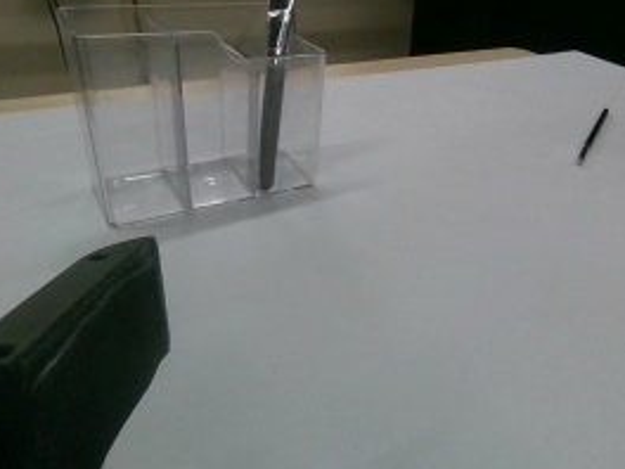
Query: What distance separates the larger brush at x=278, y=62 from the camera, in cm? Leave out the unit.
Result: 27.0
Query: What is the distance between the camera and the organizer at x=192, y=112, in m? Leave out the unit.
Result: 0.262
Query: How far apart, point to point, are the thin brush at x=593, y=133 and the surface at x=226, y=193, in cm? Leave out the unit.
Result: 32.7
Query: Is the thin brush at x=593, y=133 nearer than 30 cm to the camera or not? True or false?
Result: False.
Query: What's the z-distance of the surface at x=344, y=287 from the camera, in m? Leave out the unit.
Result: 0.250
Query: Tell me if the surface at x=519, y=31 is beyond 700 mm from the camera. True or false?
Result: True.
